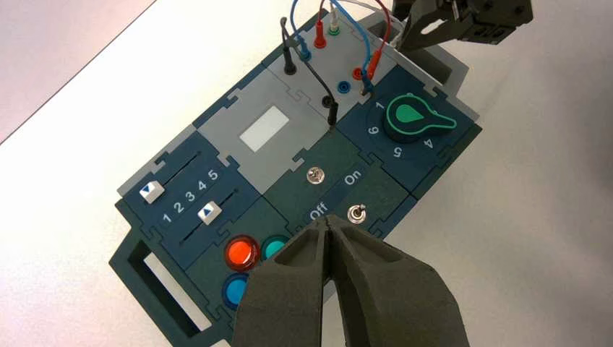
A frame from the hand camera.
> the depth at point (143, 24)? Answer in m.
0.466 meters
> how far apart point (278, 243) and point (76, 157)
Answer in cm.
32.3 centimeters
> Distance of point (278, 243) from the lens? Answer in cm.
28.5 centimeters
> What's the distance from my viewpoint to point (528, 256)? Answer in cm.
36.0 centimeters
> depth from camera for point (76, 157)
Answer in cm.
41.5 centimeters
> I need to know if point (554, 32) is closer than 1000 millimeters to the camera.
Yes
